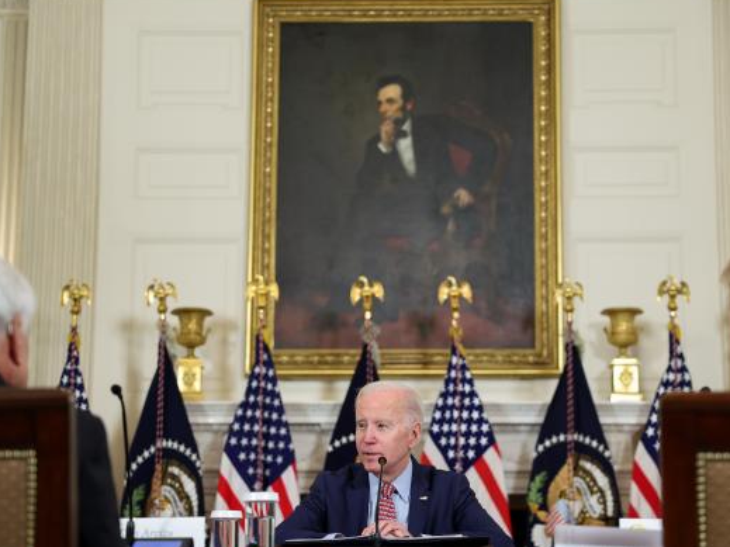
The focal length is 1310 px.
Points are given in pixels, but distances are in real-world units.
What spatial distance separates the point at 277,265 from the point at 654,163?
7.13ft

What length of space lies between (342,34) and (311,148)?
0.69 meters

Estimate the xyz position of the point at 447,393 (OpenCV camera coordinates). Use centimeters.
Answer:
(42, 61, 665)

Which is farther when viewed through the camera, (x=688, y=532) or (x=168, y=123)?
(x=168, y=123)

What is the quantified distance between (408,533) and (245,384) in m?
2.99

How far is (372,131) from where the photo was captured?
7.37m

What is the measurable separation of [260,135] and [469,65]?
1.24 m

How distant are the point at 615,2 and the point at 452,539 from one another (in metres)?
4.88

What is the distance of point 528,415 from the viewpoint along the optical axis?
683 centimetres

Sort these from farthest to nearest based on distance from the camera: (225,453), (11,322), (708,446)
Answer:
(225,453)
(11,322)
(708,446)

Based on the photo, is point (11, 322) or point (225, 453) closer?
point (11, 322)

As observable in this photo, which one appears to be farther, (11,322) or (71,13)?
(71,13)

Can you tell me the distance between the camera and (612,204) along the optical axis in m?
7.24

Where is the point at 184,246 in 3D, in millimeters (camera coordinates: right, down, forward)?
(-1002, -149, 7329)

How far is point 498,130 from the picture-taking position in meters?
7.35

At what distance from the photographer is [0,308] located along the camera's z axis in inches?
106

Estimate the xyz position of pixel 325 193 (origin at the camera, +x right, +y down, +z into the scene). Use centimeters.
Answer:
(-22, -45, 732)

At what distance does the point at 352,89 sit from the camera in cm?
742

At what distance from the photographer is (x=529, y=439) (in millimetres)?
6841

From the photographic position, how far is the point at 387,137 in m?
7.36

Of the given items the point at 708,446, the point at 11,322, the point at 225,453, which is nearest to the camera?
the point at 708,446

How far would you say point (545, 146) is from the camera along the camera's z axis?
7.28 meters

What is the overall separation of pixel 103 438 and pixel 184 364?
451cm
